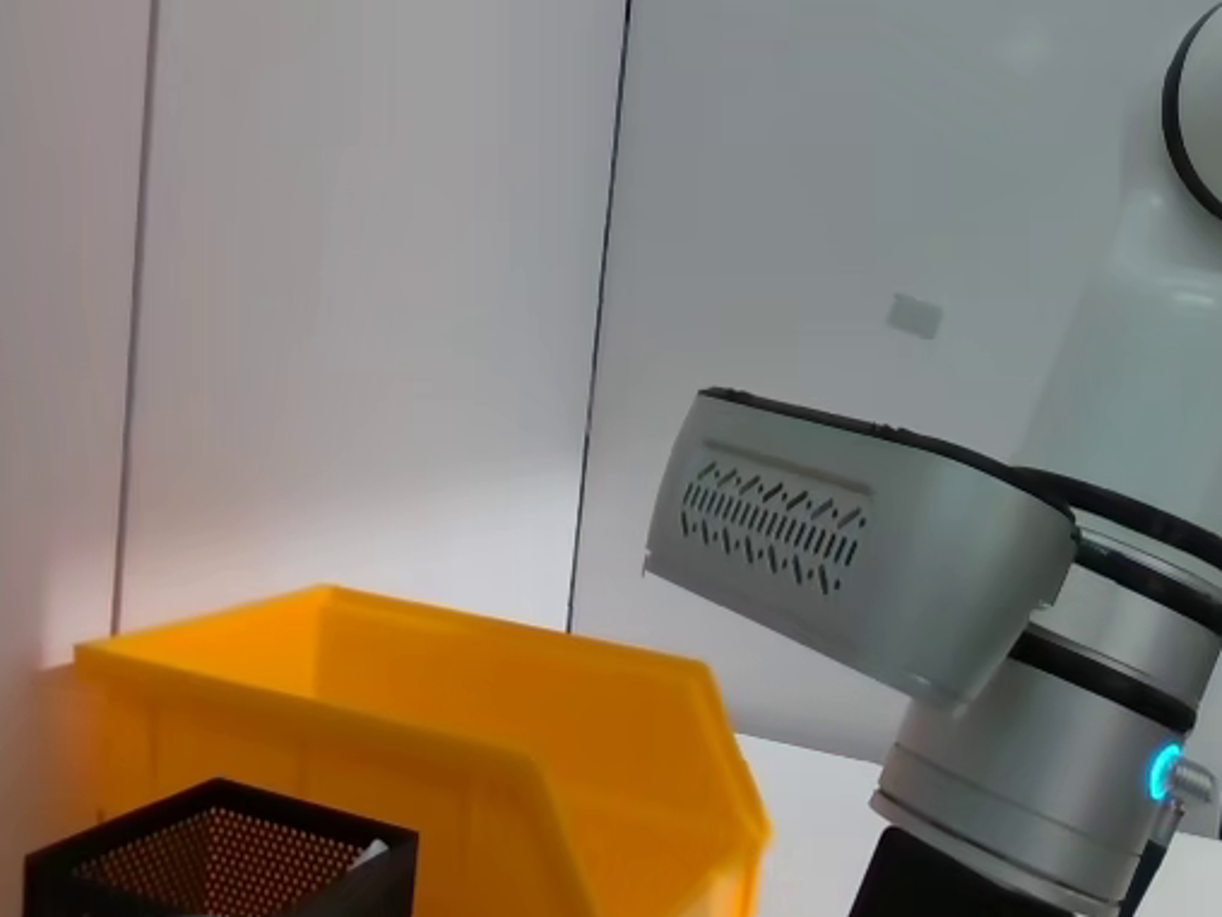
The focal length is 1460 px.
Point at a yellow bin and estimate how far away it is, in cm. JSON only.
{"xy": [542, 877], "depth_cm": 44.8}
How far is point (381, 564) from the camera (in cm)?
71.5
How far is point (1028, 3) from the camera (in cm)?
83.4
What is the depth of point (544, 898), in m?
0.45
